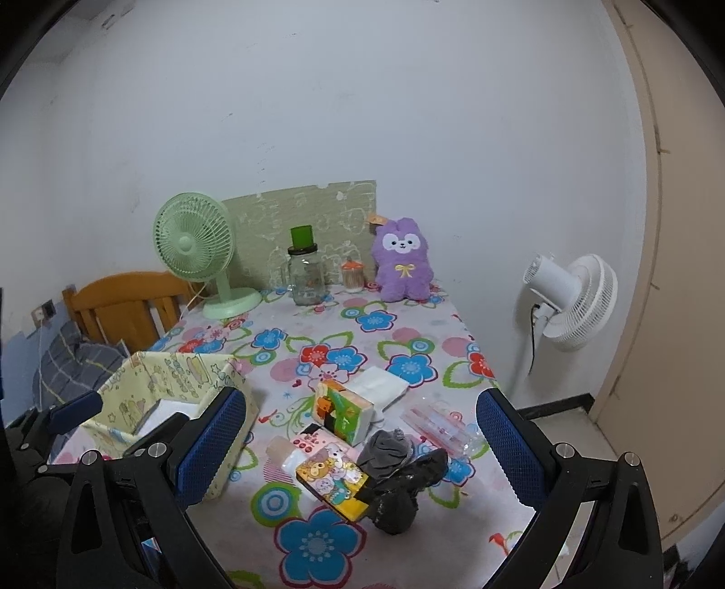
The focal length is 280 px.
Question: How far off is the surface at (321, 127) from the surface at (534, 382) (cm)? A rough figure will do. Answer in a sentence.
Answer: A string stretched from the surface at (534, 382) to the surface at (321, 127) would measure 118cm.

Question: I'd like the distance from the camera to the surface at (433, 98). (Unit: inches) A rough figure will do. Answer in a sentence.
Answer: The surface at (433, 98) lies at roughly 22in from the camera.

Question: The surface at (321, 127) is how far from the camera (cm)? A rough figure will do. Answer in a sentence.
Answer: The surface at (321, 127) sits 62cm from the camera.

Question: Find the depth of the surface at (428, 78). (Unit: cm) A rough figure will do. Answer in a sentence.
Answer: In camera coordinates, the surface at (428, 78) has a depth of 54cm.

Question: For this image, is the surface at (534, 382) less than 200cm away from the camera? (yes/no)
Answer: Yes.

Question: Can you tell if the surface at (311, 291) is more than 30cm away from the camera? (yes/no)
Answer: Yes.

